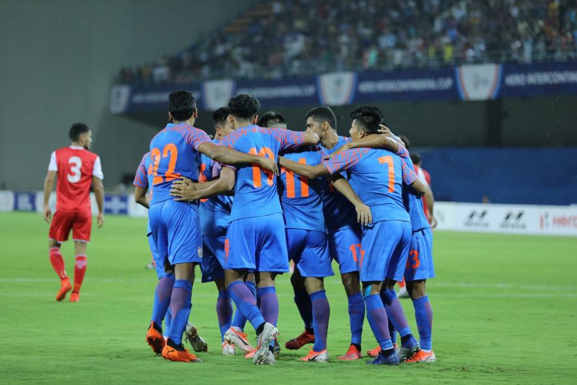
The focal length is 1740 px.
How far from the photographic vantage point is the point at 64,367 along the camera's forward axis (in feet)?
42.9

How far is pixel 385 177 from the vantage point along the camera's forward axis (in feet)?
46.6

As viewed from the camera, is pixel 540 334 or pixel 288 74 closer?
pixel 540 334

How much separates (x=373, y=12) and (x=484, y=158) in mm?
12735

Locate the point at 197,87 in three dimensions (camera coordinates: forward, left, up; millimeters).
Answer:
(76375, 4006, 4593)

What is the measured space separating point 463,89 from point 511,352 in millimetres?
46740

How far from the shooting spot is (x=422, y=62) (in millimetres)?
65250

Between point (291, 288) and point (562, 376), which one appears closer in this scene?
point (562, 376)

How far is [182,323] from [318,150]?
6.80 feet

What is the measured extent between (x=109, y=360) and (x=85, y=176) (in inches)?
361

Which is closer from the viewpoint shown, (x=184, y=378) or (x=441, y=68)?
(x=184, y=378)

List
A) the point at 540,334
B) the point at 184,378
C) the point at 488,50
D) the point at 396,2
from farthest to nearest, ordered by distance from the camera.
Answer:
the point at 396,2, the point at 488,50, the point at 540,334, the point at 184,378

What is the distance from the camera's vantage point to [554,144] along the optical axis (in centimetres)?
6637

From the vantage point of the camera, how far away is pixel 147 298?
2297 cm

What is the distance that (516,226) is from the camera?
54062 mm

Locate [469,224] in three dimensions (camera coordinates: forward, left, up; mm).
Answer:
(56375, -5872, -1046)

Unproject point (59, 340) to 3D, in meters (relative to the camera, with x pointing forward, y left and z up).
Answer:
(15.87, 2.09, -1.35)

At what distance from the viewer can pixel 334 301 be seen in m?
22.8

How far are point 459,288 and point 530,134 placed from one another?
42380mm

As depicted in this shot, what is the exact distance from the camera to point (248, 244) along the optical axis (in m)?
14.0

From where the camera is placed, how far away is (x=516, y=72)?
195ft

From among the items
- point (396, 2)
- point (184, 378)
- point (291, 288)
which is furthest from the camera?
point (396, 2)

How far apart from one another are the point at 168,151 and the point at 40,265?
18233 millimetres
